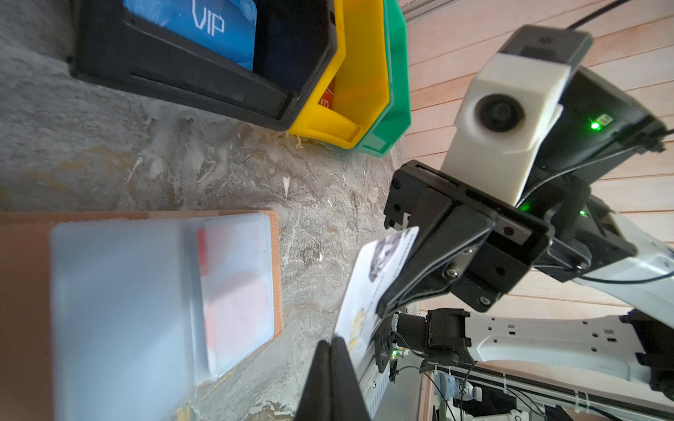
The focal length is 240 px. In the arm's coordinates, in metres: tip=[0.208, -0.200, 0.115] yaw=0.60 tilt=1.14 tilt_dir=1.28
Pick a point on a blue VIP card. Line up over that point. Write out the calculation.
Blue VIP card: pixel (216, 24)
Spot straight below the gripper: (195, 316)
Offset right in the image ≈ -0.011 m, after correcting for the viewing angle (in raw pixels, the point is right of the landing spot)
Offset up in the image ≈ 0.168 m
Image right, in the arm's axes = (cos(yaw), sin(yaw)) = (cos(0.60), sin(0.60)) = (0.825, 0.565)
Image up, in the arm's axes = (-sin(yaw), cos(yaw)) = (-0.565, 0.825)
Move = offset right × image right + offset up × image up = -0.011 × (0.825, 0.565) + 0.168 × (-0.565, 0.825) = (-0.104, 0.132) m
New position = tip + move = (0.208, -0.200) + (-0.104, 0.132) = (0.104, -0.068) m
Length of the move = √((-0.104)² + 0.132²) = 0.168 m
Lined up before moving (within 0.02 m)? 0.168 ≥ 0.02, so no
